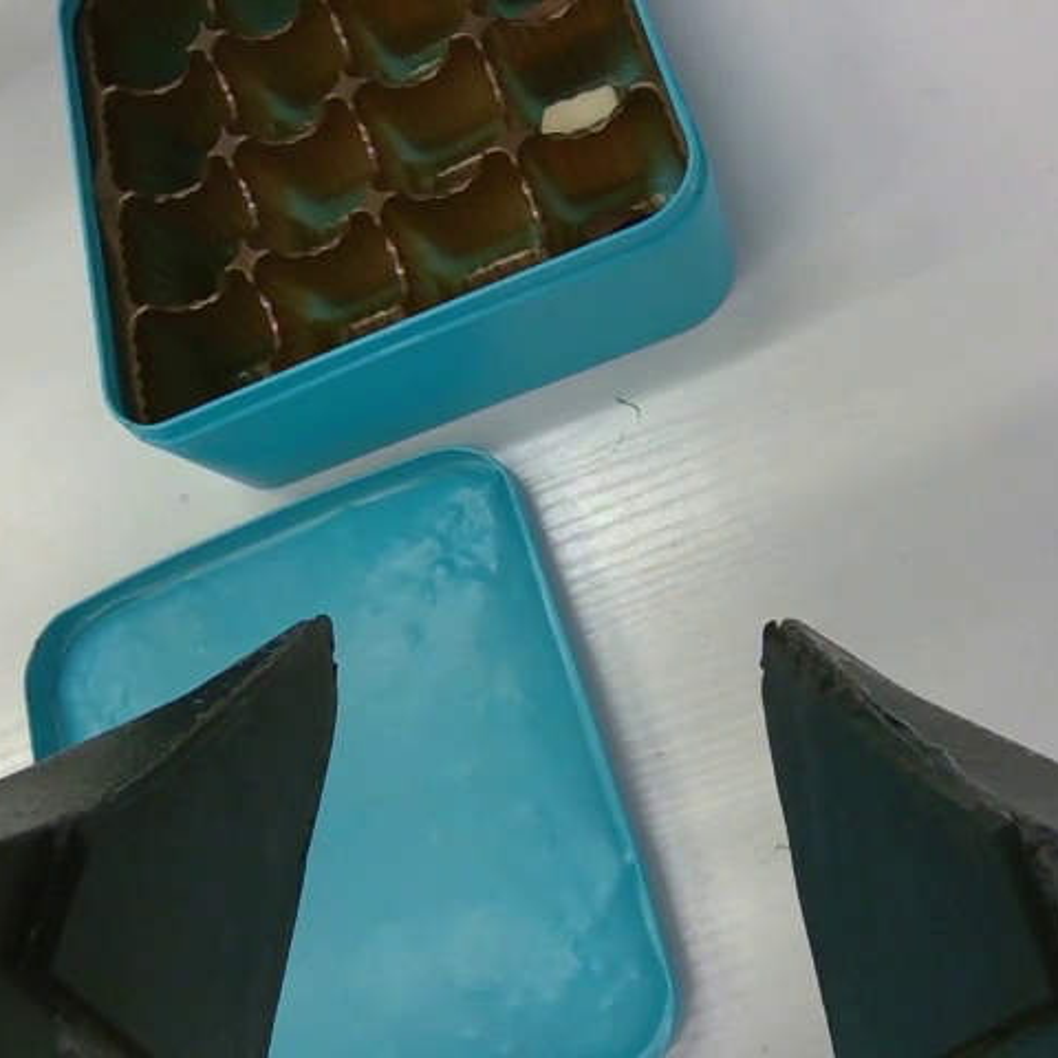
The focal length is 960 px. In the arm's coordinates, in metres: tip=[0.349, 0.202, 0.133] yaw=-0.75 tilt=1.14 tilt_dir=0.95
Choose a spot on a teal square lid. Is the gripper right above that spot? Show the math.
Teal square lid: at (479, 937)
Going straight down, the gripper lands at: (669, 694)
Error right in the picture ≈ -0.055 m
Error up in the picture ≈ -0.067 m
Picture right, in the arm's axes = (cos(yaw), sin(yaw)) = (cos(-0.75), sin(-0.75)) = (0.732, -0.682)
Picture up, in the arm's axes = (-sin(yaw), cos(yaw)) = (0.682, 0.732)
Move = error right × picture right + error up × picture up = -0.055 × (0.732, -0.682) + (-0.067) × (0.682, 0.732) = (-0.086, -0.012) m
Target = tip + move = (0.349, 0.202) + (-0.086, -0.012) = (0.263, 0.190) m
Length of the move = √((-0.086)² + (-0.012)²) = 0.087 m
Lined up (within 0.02 m)? 0.087 ≥ 0.02, so no
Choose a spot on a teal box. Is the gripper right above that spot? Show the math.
Teal box: at (406, 225)
Going straight down, the gripper lands at: (669, 694)
Error right in the picture ≈ -0.067 m
Error up in the picture ≈ 0.134 m
Picture right, in the arm's axes = (cos(yaw), sin(yaw)) = (cos(-0.75), sin(-0.75)) = (0.732, -0.682)
Picture up, in the arm's axes = (-sin(yaw), cos(yaw)) = (0.682, 0.732)
Move = error right × picture right + error up × picture up = -0.067 × (0.732, -0.682) + 0.134 × (0.682, 0.732) = (0.042, 0.144) m
Target = tip + move = (0.349, 0.202) + (0.042, 0.144) = (0.391, 0.346) m
Length of the move = √(0.042² + 0.144²) = 0.150 m
Lined up (within 0.02 m)? 0.150 ≥ 0.02, so no
